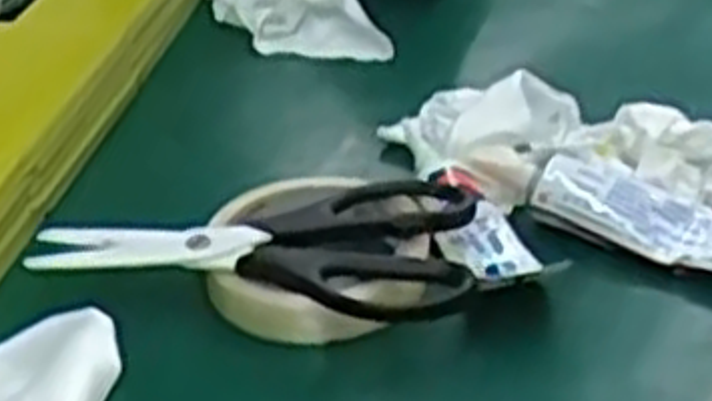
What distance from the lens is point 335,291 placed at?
0.552 metres

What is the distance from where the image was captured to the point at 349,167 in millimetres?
706

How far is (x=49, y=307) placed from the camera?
574 mm

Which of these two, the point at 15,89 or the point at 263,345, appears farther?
the point at 15,89

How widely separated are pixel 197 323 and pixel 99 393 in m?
0.060

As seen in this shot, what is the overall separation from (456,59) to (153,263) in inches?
12.08

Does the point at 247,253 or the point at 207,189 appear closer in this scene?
the point at 247,253

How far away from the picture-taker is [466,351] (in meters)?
0.551

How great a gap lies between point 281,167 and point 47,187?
0.132 m

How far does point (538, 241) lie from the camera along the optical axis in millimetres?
608

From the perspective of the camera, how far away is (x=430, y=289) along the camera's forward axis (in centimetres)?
55.3

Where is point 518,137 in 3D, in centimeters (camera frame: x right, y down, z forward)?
(7.7, -3.0, 65.9)

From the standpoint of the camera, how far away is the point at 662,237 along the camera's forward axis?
0.596 meters

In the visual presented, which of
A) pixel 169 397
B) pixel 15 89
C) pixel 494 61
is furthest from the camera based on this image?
pixel 494 61

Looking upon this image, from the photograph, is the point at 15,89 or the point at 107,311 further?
the point at 15,89

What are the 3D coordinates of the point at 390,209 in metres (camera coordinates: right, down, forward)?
(0.015, 0.004, 0.615)

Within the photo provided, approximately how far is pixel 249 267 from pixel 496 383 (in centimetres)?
11.3

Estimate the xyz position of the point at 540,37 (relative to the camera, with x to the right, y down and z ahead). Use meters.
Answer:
(0.109, -0.097, 0.816)

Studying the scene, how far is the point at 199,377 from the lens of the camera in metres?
0.541

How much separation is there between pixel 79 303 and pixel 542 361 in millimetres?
192

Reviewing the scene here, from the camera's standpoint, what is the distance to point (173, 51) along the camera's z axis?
80.5cm

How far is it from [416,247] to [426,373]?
0.071 metres

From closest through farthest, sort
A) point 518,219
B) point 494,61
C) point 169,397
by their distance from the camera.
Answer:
point 169,397 < point 518,219 < point 494,61
